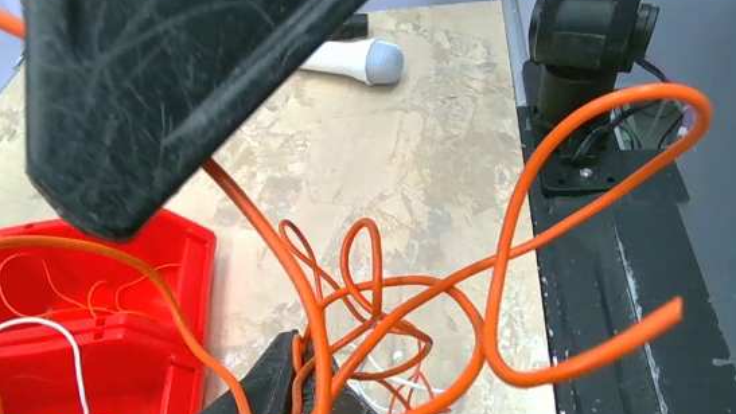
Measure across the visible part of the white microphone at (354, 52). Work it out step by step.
Physical size ~ 3.9 cm
Edges: (349, 75), (358, 40)
Apparent size = sqrt((358 - 349)**2 + (75 - 40)**2) = 36 px
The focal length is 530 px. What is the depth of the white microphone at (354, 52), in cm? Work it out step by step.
Distance from the camera = focal length * physical size / apparent size = 530 * 3.9 / 36 = 57.4 cm
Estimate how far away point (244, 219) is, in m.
0.507
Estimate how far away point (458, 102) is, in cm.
56.2
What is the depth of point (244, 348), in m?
0.419
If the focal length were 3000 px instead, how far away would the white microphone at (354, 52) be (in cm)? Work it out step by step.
Distance from the camera = focal length * physical size / apparent size = 3000 * 3.9 / 36 = 325.0 cm
